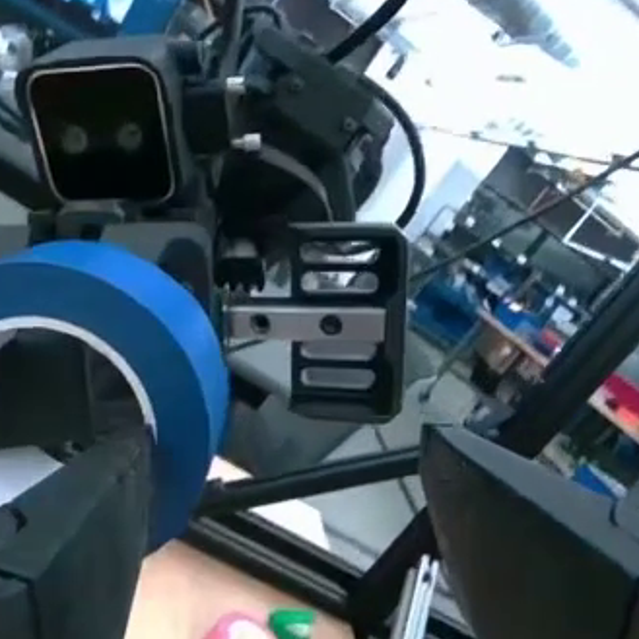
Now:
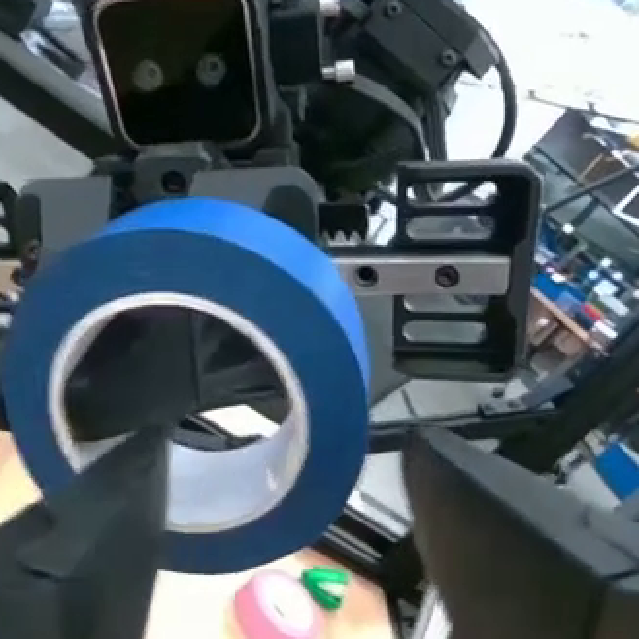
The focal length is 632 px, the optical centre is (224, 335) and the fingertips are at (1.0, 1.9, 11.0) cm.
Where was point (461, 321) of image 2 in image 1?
[350, 367]
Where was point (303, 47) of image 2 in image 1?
[214, 120]
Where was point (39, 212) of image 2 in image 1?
out of view
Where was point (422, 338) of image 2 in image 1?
[317, 383]
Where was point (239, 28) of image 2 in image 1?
[154, 102]
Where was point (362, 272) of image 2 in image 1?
[257, 320]
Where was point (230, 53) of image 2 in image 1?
[147, 123]
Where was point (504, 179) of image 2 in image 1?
[378, 240]
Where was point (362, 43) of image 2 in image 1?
[270, 115]
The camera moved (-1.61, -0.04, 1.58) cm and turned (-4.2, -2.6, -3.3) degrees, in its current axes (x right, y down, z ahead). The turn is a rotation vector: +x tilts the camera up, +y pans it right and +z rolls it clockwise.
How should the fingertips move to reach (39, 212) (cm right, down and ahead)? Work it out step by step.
Same point in image 1: out of view, so can't triangulate
Estimated depth ≈ 16.4 cm
Right of the camera = (x − centre x) × depth ÷ focal length = (39 − 224) × 16.4 ÷ 632 = -4.8 cm
Down from the camera = (y − centre y) × depth ÷ focal length = (212 − 335) × 16.4 ÷ 632 = -3.2 cm
Offset = (right, down, depth) − fingertips = (-4.8, -3.2, 16.4) − (1.0, 1.9, 11.0) = (-5.8, -5.1, 5.4) cm
Between the fingers? no
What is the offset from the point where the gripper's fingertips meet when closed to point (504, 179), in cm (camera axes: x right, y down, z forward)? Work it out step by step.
Same point in image 1: (378, 240)
Lens distortion: small
Without the rotation = (378, 240) rotated by (4.2, 2.6, 3.3) degrees = (418, 201)
Parallax in x = 418 − 504 = -86 px
Pixels from centre = 418 − 224 = 194 px
Depth = (focal length × move right − pixels from centre × move ahead) ÷ parallax = (632 × (-1.61) − 194 × 1.58) ÷ (-86) = (-1017.52 − 306.52) ÷ (-86) = -1324.04 ÷ (-86) = 15.4 cm
Right of the camera = (x − centre x) × depth ÷ focal length = (504 − 224) × 15.4 ÷ 632 = 6.8 cm
Down from the camera = (y − centre y) × depth ÷ focal length = (179 − 335) × 15.4 ÷ 632 = -3.8 cm
Offset = (right, down, depth) − fingertips = (6.8, -3.8, 15.4) − (1.0, 1.9, 11.0) = (5.8, -5.7, 4.4) cm
Between the fingers? no
